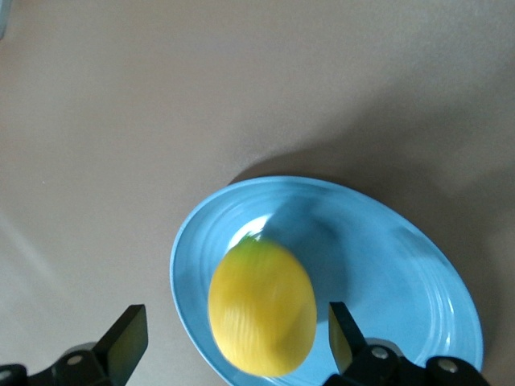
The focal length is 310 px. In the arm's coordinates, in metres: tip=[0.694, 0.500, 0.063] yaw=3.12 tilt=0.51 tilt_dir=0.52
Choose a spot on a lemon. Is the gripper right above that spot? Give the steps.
Lemon: at (261, 307)
Going straight down, the gripper lands at: (239, 307)
Offset right in the picture ≈ 0.012 m
Offset up in the picture ≈ 0.002 m
Picture right, in the arm's axes = (cos(yaw), sin(yaw)) = (cos(3.12), sin(3.12)) = (-1.000, 0.022)
Picture up, in the arm's axes = (-sin(yaw), cos(yaw)) = (-0.022, -1.000)
Move = offset right * picture right + offset up * picture up = 0.012 * (-1.000, 0.022) + 0.002 * (-0.022, -1.000) = (-0.012, -0.002) m
Goal = tip + move = (0.694, 0.500) + (-0.012, -0.002) = (0.682, 0.498) m
Length of the move = sqrt((-0.012)^2 + (-0.002)^2) = 0.012 m
Lined up (within 0.02 m)? 0.012 < 0.02, so yes
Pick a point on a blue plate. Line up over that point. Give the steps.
Blue plate: at (365, 257)
Going straight down, the gripper lands at: (239, 307)
Offset right in the picture ≈ 0.056 m
Offset up in the picture ≈ 0.011 m
Picture right, in the arm's axes = (cos(yaw), sin(yaw)) = (cos(3.12), sin(3.12)) = (-1.000, 0.022)
Picture up, in the arm's axes = (-sin(yaw), cos(yaw)) = (-0.022, -1.000)
Move = offset right * picture right + offset up * picture up = 0.056 * (-1.000, 0.022) + 0.011 * (-0.022, -1.000) = (-0.056, -0.010) m
Goal = tip + move = (0.694, 0.500) + (-0.056, -0.010) = (0.638, 0.490) m
Length of the move = sqrt((-0.056)^2 + (-0.010)^2) = 0.057 m
Lined up before moving (within 0.02 m)? 0.057 >= 0.02, so no
